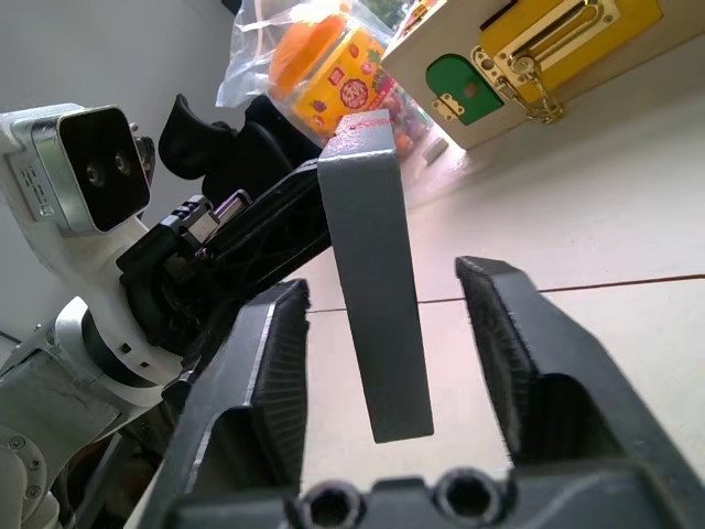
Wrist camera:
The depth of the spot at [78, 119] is 13.5 cm.
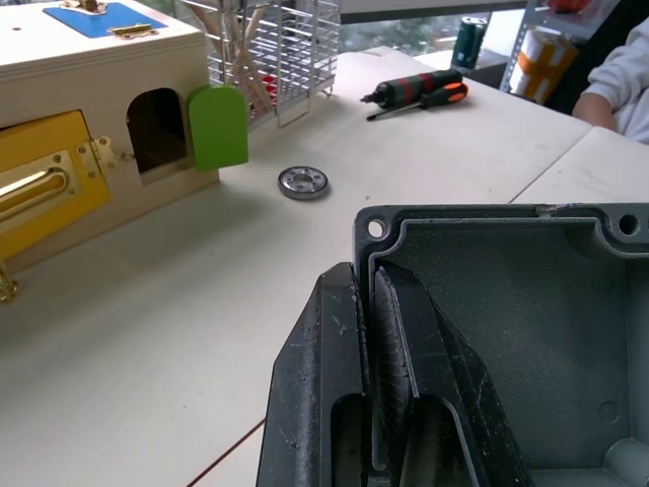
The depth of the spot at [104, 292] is 27.6 cm.
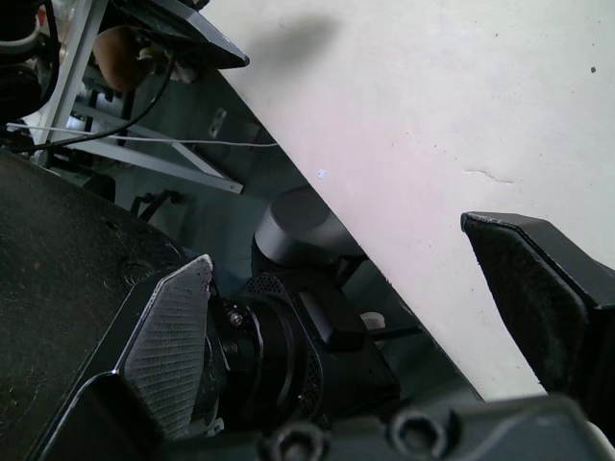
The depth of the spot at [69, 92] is 74.1 cm.
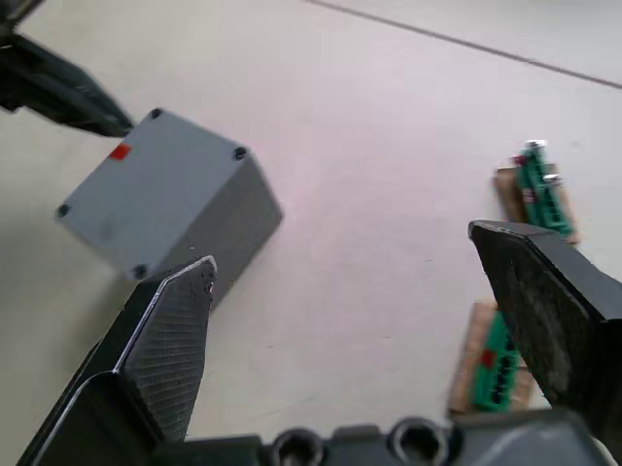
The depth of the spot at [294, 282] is 18.4 cm.
